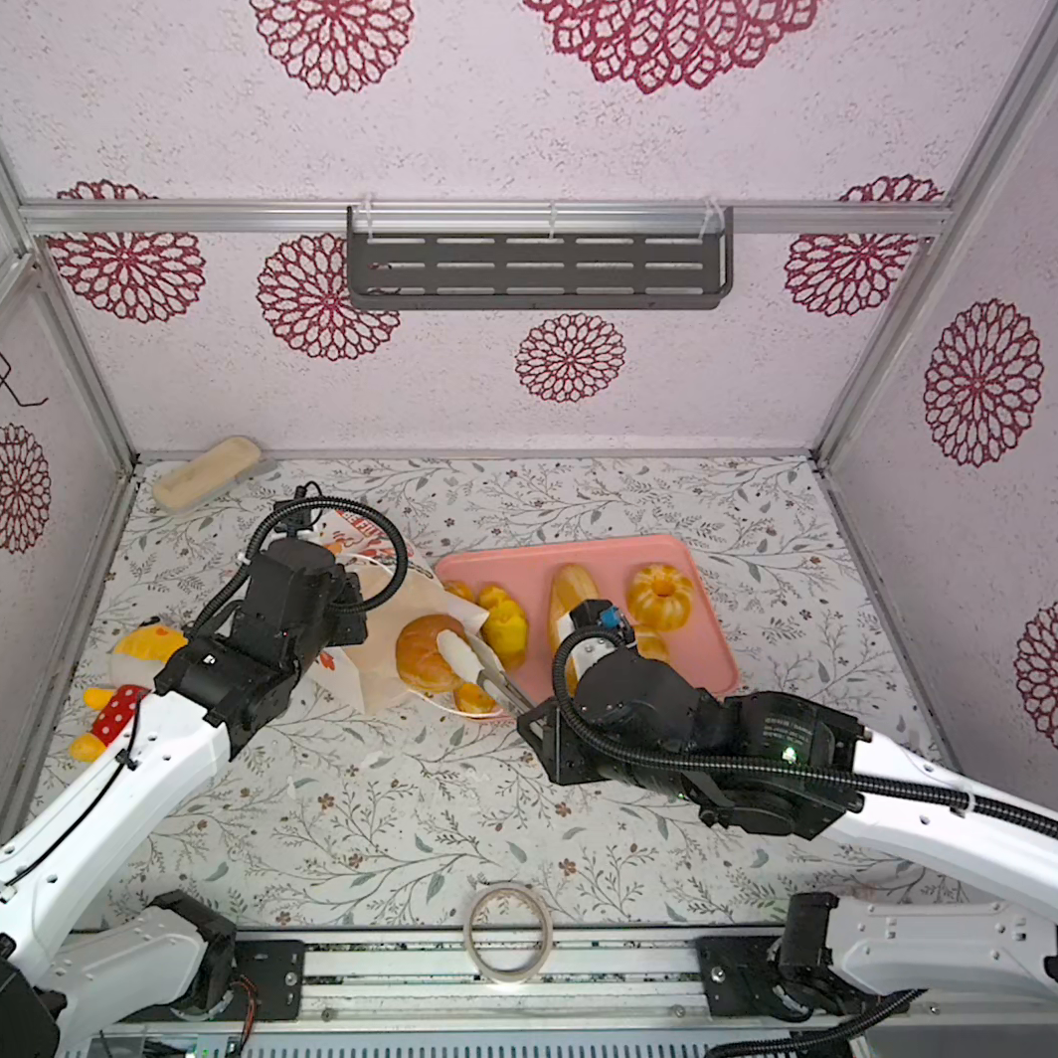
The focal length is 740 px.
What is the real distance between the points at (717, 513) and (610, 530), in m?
0.177
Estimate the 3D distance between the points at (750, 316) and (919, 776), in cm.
80.7
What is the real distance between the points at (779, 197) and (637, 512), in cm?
47.3
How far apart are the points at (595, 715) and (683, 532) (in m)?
0.713
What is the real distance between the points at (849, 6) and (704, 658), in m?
0.762
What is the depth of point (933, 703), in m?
1.008
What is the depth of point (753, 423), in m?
1.252
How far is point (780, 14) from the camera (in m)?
0.795
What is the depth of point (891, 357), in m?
1.104
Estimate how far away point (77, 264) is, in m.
1.013
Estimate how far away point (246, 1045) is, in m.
0.725
